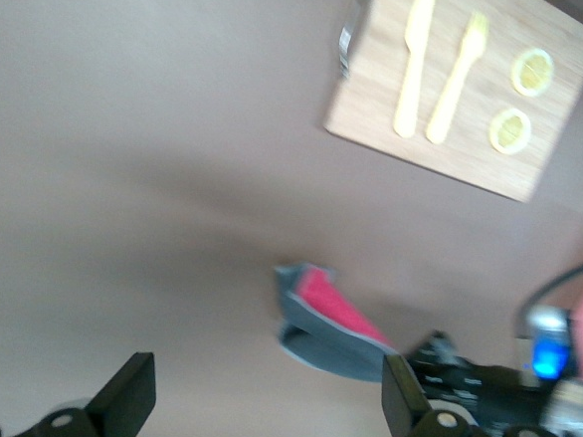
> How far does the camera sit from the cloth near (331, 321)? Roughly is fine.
413 millimetres
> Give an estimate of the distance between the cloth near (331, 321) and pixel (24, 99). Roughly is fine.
390 millimetres
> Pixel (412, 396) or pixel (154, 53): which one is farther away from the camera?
pixel (154, 53)
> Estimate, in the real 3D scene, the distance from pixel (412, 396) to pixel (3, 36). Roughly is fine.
461 millimetres
